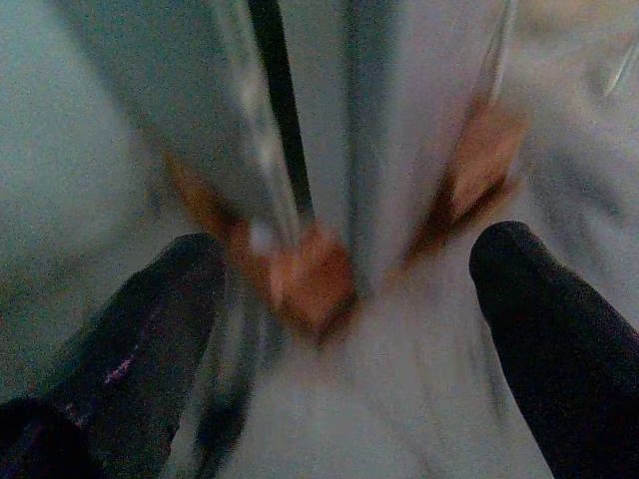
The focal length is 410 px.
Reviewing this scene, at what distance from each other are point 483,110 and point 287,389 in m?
0.694

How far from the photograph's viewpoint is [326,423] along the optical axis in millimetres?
685

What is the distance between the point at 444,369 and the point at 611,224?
17.28 inches

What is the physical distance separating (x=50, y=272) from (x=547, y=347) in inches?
42.06

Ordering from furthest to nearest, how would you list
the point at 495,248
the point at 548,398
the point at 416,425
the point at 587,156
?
the point at 587,156
the point at 416,425
the point at 495,248
the point at 548,398

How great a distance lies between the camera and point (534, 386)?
0.252ft

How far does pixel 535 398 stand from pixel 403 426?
2.184ft

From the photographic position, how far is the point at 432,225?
0.844 meters

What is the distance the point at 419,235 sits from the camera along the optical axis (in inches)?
32.98

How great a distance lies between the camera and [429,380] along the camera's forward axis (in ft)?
2.290

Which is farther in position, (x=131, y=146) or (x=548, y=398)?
(x=131, y=146)

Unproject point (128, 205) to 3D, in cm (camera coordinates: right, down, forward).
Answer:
(-47.7, -7.7, 100.6)

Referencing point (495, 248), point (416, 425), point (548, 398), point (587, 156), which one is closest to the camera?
point (548, 398)

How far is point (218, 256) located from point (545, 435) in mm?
80

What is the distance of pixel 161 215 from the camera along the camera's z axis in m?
0.951

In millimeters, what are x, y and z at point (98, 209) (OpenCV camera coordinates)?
(-508, -62, 926)

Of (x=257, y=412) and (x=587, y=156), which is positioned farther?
(x=587, y=156)

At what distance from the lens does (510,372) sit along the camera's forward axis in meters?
0.087

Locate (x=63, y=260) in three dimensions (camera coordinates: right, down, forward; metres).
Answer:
(-0.586, 0.057, 0.921)

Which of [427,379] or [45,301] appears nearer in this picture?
[427,379]

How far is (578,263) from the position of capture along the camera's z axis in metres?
0.756

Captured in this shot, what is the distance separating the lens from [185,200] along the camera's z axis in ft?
3.128

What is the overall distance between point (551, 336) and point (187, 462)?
773 mm
